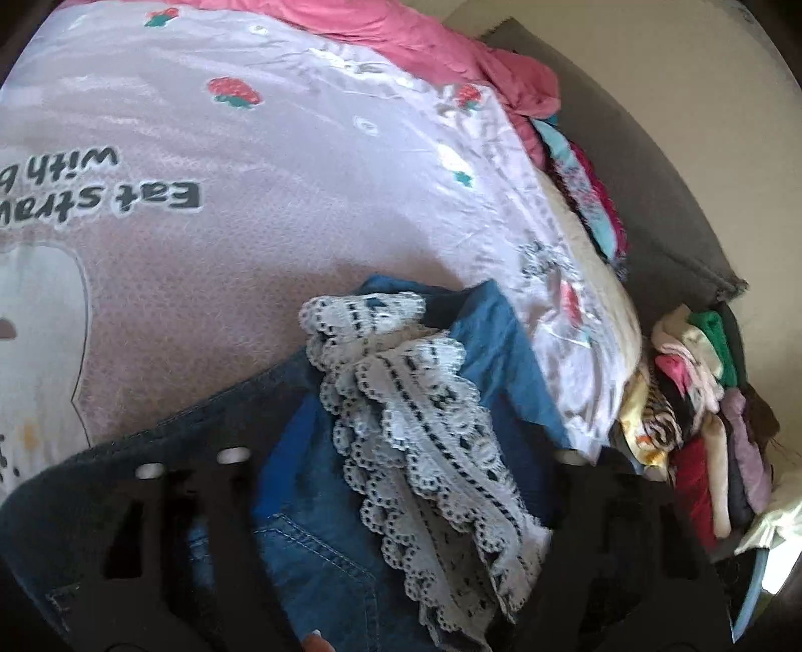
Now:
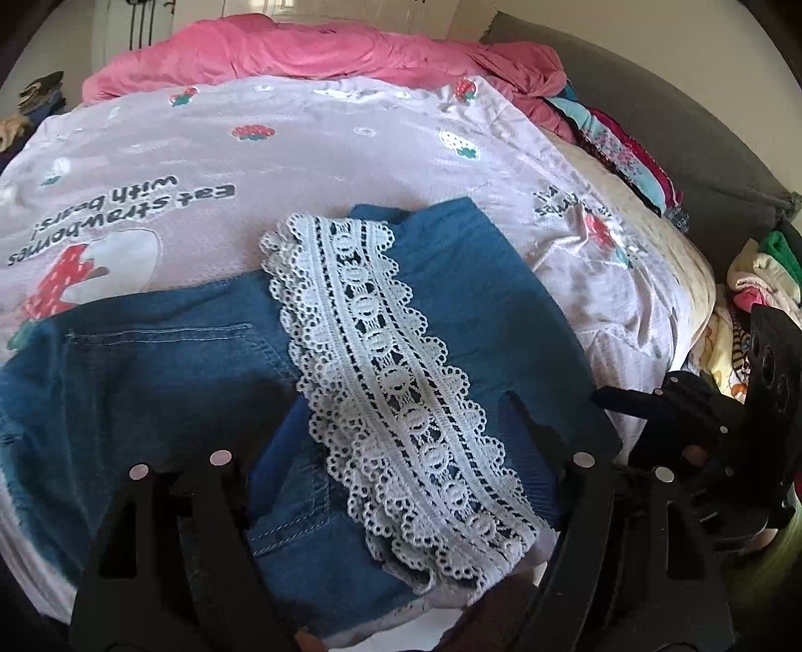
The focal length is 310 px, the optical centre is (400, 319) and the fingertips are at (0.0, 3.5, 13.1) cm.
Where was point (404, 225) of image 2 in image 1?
[453, 330]
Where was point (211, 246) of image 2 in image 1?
[157, 305]
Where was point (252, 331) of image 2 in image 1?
[283, 520]
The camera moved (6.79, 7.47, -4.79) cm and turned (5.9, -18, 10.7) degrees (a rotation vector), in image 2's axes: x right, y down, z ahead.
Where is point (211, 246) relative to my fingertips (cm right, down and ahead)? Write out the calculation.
In image 1: (157, 305)
Lens distortion: too large to triangulate
Depth ~ 17.9 cm
Right of the camera ~ -13.0 cm
Down from the camera ~ -5.0 cm
Offset = (right, down, depth) - fingertips = (-13.0, -5.0, 17.9) - (0.0, 3.5, 13.1) = (-13.0, -8.5, 4.8) cm
Between the fingers? no
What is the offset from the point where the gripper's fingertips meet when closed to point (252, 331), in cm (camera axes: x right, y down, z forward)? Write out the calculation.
In image 1: (283, 520)
Lens distortion: too large to triangulate
Depth ~ 13.1 cm
Right of the camera ~ -6.8 cm
Down from the camera ~ 0.5 cm
Offset = (right, down, depth) - fingertips = (-6.8, 0.5, 13.1) - (0.0, 3.5, 13.1) = (-6.8, -3.0, 0.0) cm
Between the fingers? no
